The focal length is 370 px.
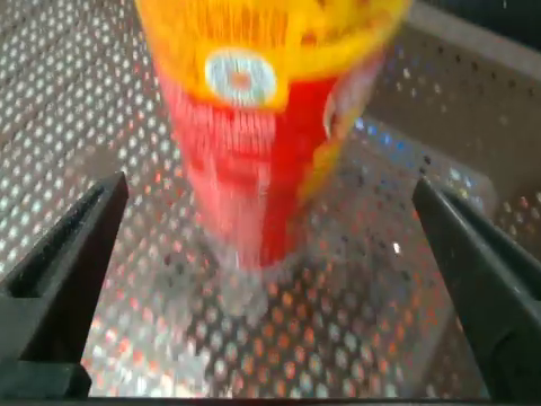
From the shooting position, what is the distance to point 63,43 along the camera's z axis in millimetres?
279

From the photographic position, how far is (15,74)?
0.269 m

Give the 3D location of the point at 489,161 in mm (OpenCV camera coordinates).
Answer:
(131, -25, 232)

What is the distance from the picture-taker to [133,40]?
282 mm

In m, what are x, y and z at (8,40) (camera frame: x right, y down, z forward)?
(-0.206, -0.128, 0.277)

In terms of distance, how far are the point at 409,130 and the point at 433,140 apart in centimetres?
1.6

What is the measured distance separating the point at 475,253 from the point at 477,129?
167mm

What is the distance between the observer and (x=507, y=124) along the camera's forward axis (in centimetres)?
22.2

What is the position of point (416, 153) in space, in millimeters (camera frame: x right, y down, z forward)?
(96, -32, 252)

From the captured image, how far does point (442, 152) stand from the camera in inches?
9.67

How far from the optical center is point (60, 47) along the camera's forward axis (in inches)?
10.93

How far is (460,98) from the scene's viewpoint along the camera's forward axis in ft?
0.756

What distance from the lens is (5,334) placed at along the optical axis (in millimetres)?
65

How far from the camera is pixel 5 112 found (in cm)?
25.8
